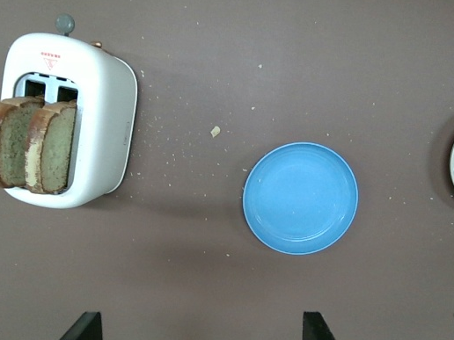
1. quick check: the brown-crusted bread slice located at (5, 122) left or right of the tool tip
left
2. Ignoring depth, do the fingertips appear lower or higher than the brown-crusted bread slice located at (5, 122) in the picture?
lower
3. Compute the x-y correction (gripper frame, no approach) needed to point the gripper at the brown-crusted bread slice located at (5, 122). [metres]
left 0.228 m, up 0.117 m
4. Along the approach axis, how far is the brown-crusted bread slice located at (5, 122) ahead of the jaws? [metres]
0.213 m
